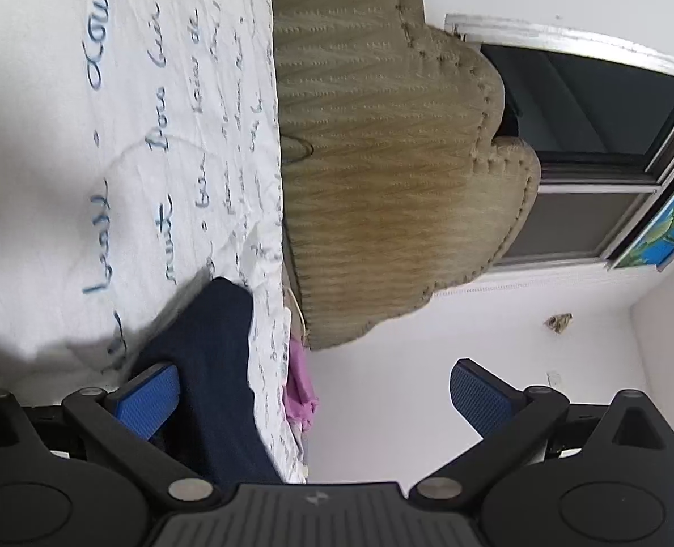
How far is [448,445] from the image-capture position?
6.583 feet

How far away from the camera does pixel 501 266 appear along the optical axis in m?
1.658

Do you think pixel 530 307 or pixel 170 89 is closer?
pixel 170 89

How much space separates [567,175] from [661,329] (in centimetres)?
156.8

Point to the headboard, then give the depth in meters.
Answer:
[378, 141], 0.933 meters

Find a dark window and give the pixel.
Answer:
(593, 113)

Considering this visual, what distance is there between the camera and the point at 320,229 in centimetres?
123.4

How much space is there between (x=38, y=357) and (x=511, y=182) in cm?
120.3

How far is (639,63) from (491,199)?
601mm

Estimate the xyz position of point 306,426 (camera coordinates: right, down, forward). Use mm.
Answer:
(-71, 369, 977)

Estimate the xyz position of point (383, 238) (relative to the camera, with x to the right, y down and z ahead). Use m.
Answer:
(0.143, -0.107, 1.302)

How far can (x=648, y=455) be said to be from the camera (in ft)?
0.188

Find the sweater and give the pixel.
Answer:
(213, 340)

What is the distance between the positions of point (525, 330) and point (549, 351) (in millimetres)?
198

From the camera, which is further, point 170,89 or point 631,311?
point 631,311

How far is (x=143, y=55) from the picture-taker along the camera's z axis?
0.145 meters

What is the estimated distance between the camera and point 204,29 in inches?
9.40

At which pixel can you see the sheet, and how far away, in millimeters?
(38, 113), 80 millimeters

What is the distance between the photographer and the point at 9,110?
6.8 cm

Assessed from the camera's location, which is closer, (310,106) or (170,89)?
(170,89)

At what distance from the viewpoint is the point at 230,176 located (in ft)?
1.048
